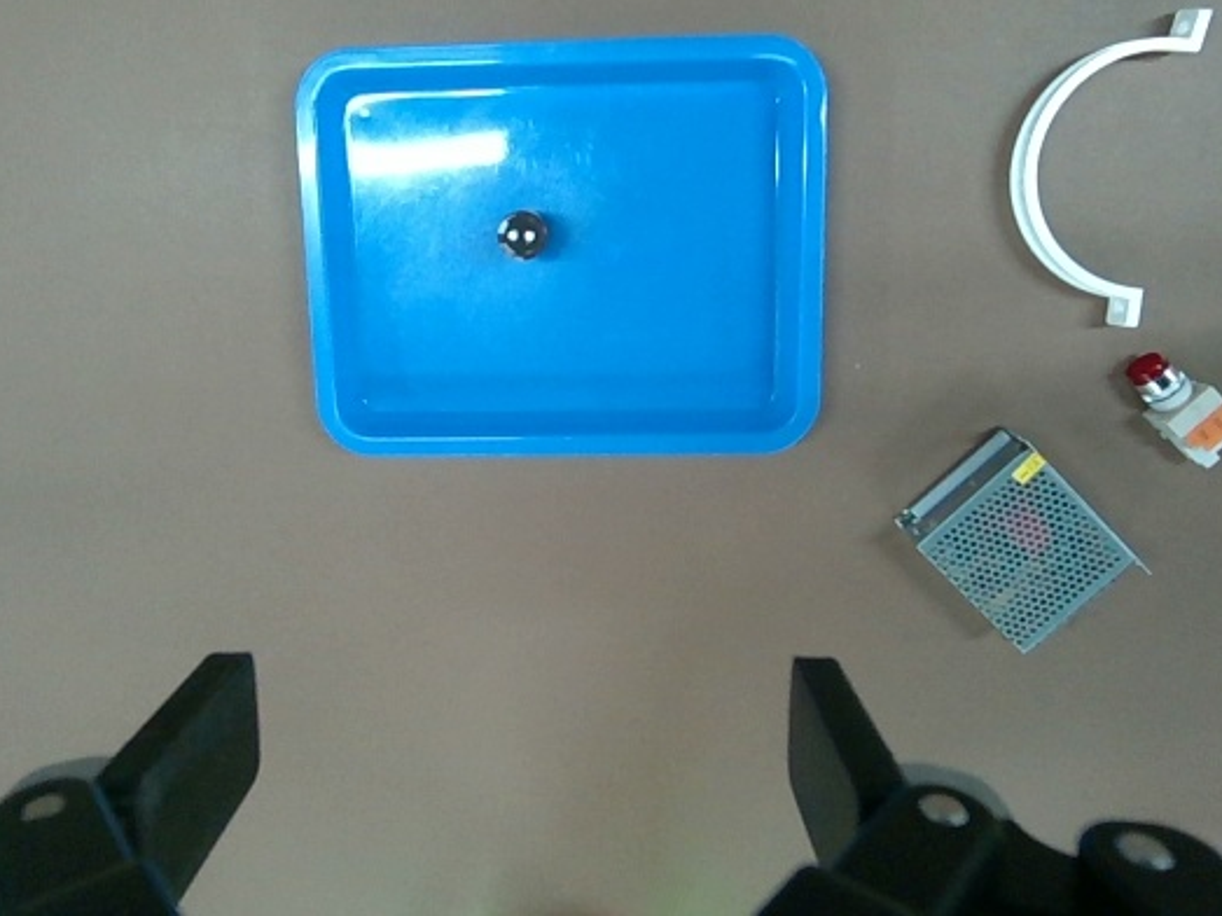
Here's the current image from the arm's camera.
### Which direction, right or left, would a robot push the blue tray located at 653,169 to get it to the white clip?
right

### width of the blue tray located at 653,169 less than 200 millimeters?
Nope

### When the blue tray located at 653,169 is moved to the white clip, is the motion up or down in the image?
up

